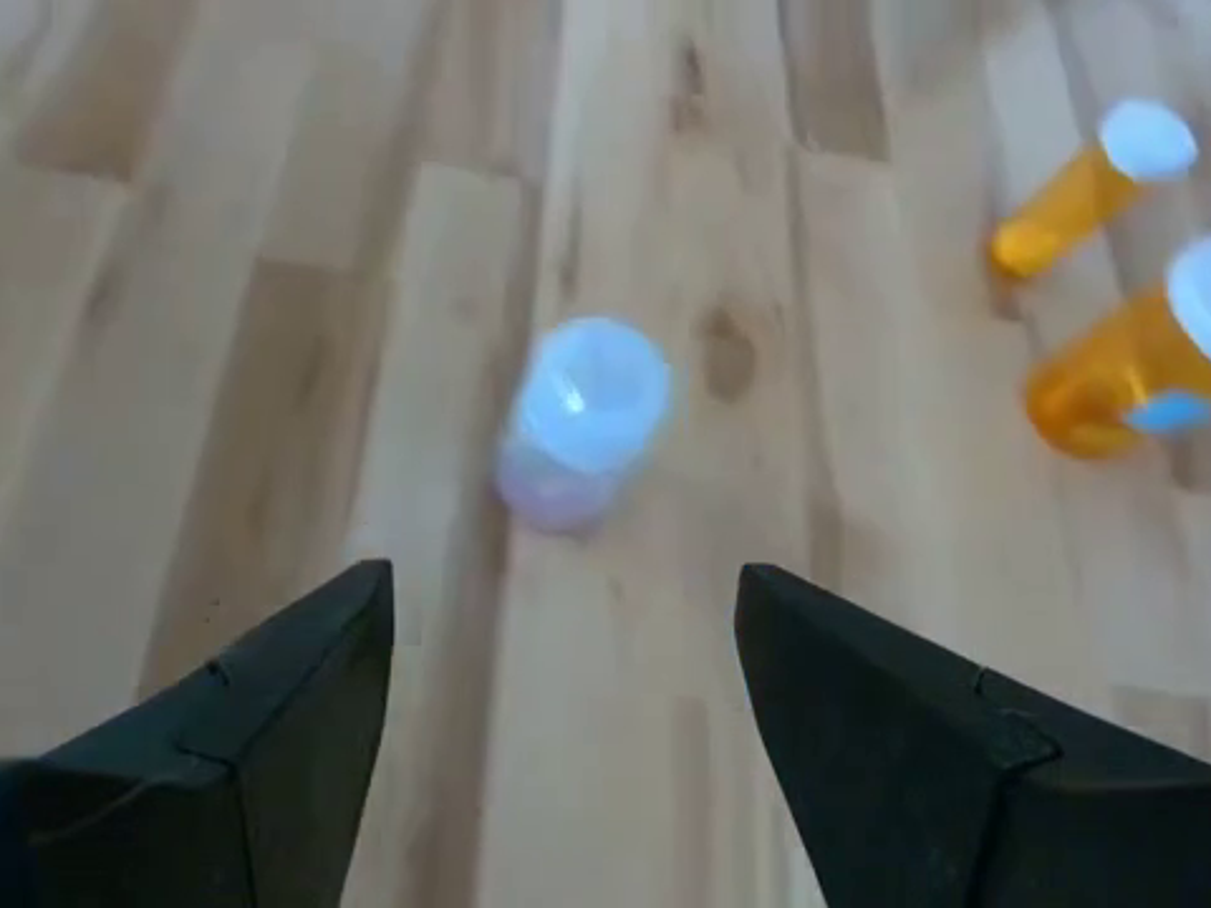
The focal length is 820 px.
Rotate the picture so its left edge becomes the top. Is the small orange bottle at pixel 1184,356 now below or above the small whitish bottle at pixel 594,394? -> below
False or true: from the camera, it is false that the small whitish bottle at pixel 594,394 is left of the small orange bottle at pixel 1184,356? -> false
